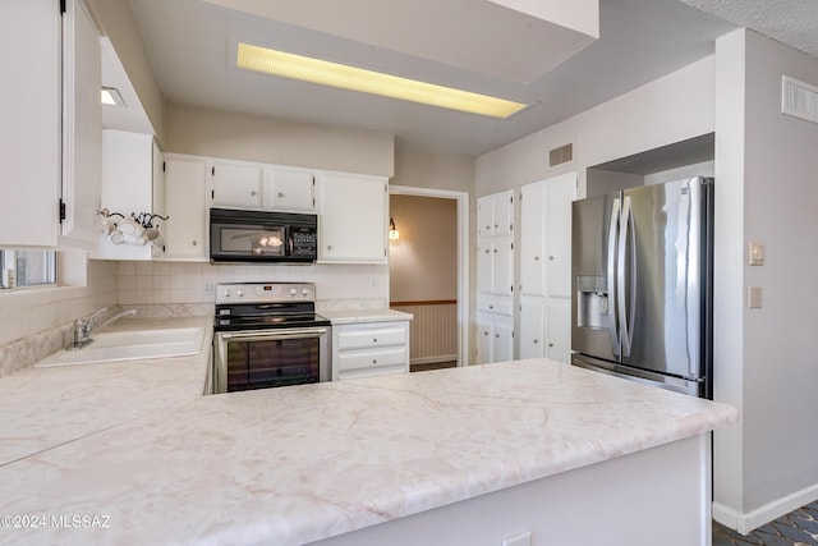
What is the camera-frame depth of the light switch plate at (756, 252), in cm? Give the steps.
Edges: (756, 241), (756, 266)
Physical size across the view: about 12.9 cm
Size in pixels = 266 - 241 = 25 px
Focal length: about 400 px
Depth = focal length * physical size / size in pixels = 400 * 12.9 / 25 = 206.4 cm
